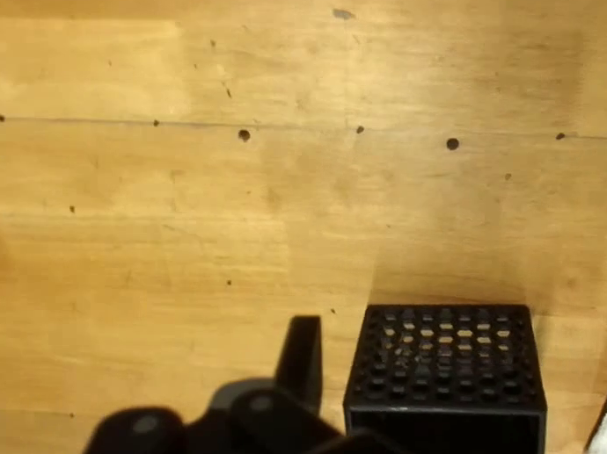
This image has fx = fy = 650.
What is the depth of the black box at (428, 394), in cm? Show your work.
Physical size: about 13.5 cm
Edges: (345, 395), (543, 393)
Size in the image = sqrt((543 - 345)^2 + (395 - 393)^2) = 198 px
Depth = focal length * physical size / size in the image = 650 * 13.5 / 198 = 44.3 cm
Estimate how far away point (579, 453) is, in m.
0.599
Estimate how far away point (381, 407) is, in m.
0.432
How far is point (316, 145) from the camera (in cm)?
50.1
